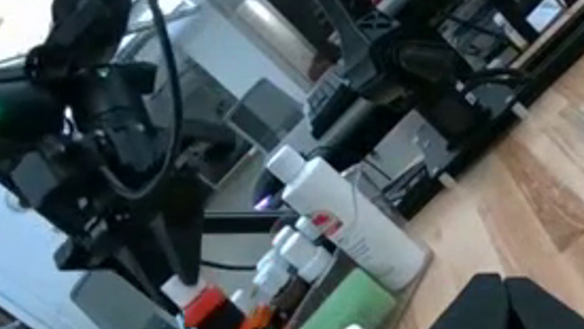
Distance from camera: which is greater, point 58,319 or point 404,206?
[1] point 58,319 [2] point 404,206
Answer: [1]
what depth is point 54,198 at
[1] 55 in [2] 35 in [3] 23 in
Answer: [3]
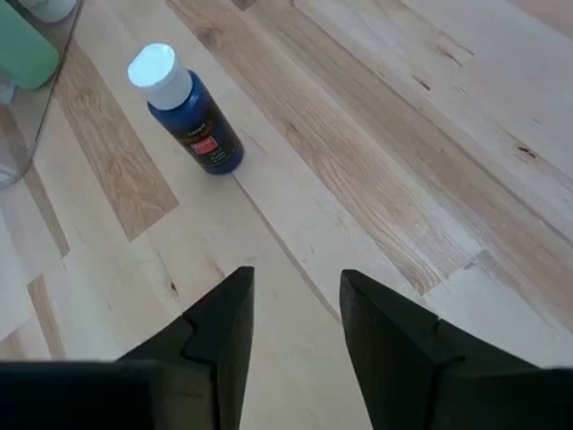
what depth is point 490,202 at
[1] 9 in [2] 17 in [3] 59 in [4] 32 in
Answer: [1]
